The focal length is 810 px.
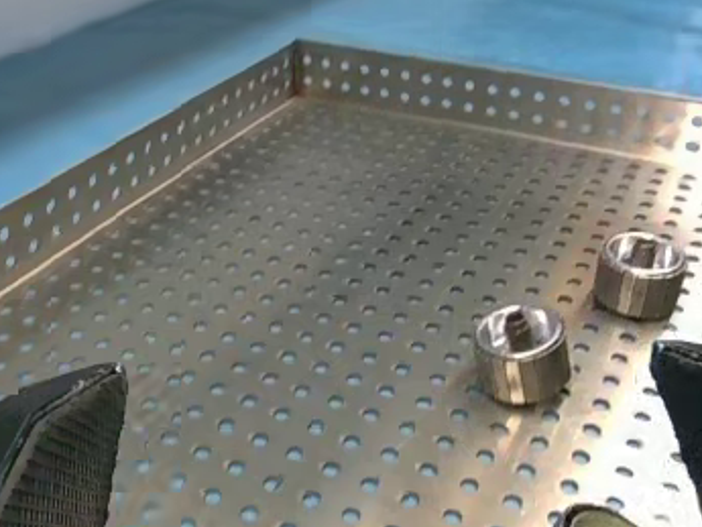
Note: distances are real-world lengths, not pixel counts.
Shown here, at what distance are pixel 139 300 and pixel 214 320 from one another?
41 mm

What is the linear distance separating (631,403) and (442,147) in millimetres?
235

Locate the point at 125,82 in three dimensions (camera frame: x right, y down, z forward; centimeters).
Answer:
(-17.8, -14.2, 62.1)

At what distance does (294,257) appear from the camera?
0.404 metres

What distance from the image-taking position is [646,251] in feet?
1.195

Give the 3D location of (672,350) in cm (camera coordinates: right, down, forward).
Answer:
(4.1, 1.1, 10.4)

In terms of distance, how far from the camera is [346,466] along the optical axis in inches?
11.34

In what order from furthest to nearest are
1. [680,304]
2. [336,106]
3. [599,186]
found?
[336,106], [599,186], [680,304]

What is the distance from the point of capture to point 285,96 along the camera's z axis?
57.7 cm

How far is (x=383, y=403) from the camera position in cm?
31.6

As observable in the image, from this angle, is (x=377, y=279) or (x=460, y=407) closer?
(x=460, y=407)

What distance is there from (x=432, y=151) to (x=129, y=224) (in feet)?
0.630

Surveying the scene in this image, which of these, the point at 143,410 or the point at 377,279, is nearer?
the point at 143,410

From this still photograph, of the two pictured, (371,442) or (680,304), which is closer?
(371,442)

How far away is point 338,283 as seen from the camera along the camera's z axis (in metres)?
0.384

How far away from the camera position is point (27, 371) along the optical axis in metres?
0.334

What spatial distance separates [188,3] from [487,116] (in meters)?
0.393

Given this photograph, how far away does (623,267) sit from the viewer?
0.348 m

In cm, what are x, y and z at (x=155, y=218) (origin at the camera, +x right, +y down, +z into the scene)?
(-10.9, -2.5, 44.0)

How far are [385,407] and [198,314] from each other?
0.104 m

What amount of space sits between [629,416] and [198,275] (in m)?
0.207

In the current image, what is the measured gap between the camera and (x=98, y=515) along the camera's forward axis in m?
0.093

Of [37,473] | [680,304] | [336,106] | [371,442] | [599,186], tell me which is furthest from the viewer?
[336,106]
